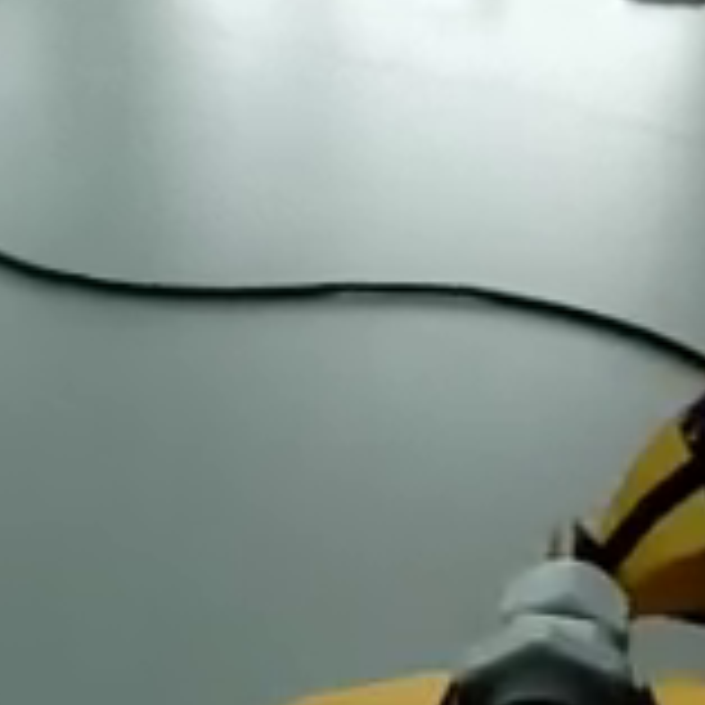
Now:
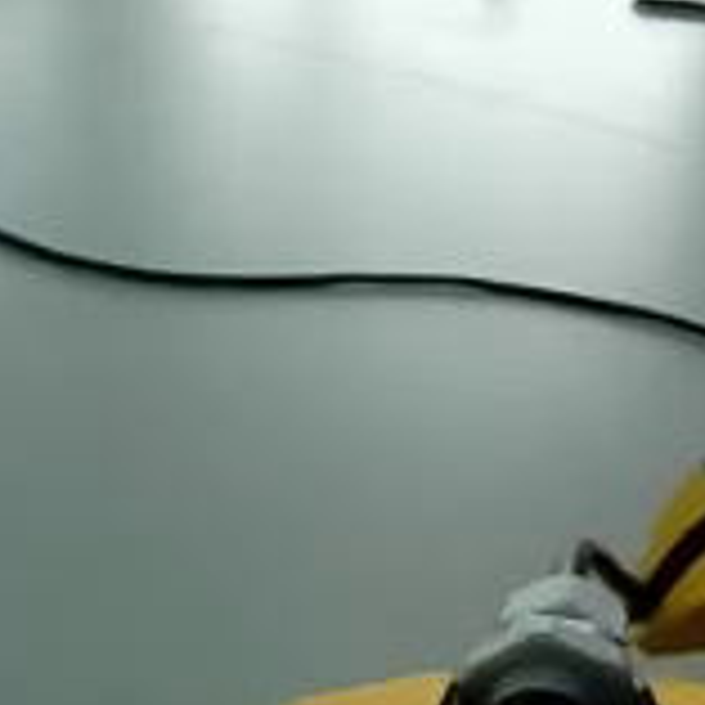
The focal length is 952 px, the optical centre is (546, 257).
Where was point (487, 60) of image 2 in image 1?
[477, 55]
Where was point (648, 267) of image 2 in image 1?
[644, 259]
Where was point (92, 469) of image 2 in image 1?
[89, 489]
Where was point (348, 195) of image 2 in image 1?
[339, 199]
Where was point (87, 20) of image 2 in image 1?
[75, 32]
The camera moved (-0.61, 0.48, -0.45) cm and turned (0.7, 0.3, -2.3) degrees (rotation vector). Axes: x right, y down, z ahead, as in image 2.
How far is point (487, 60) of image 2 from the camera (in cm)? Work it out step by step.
Same point in image 1: (477, 55)
Lens distortion: small
Corrected for the turn = (477, 55) rotated by (-0.7, -0.3, 2.3) degrees = (480, 64)
Parallax in x = 480 - 487 = -7 px, too small to triangulate
Depth by eye ≈ 94.0 cm
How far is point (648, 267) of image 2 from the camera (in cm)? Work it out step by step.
Same point in image 1: (644, 259)
Lens distortion: small
Corrected for the turn = (644, 259) rotated by (-0.7, -0.3, 2.3) degrees = (639, 274)
Parallax in x = 639 - 648 = -9 px, too small to triangulate
Depth by eye ≈ 60.1 cm
